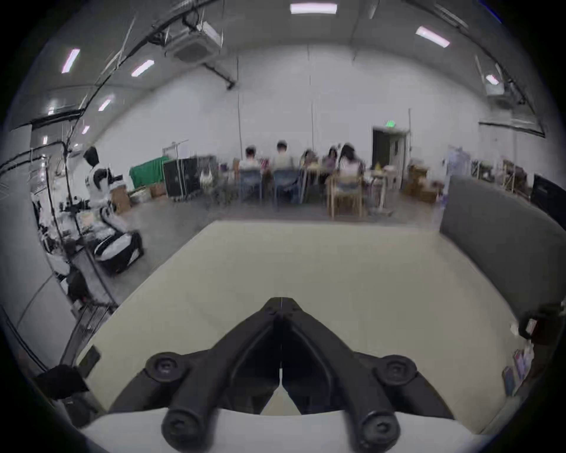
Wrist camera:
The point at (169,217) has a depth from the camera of 324.6 centimeters.
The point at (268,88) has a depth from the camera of 453.0 centimeters.
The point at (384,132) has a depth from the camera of 493.1 centimeters.
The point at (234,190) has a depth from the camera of 405.4 centimeters.
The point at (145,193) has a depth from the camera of 528.5 centimeters.
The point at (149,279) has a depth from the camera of 69.4 centimeters.
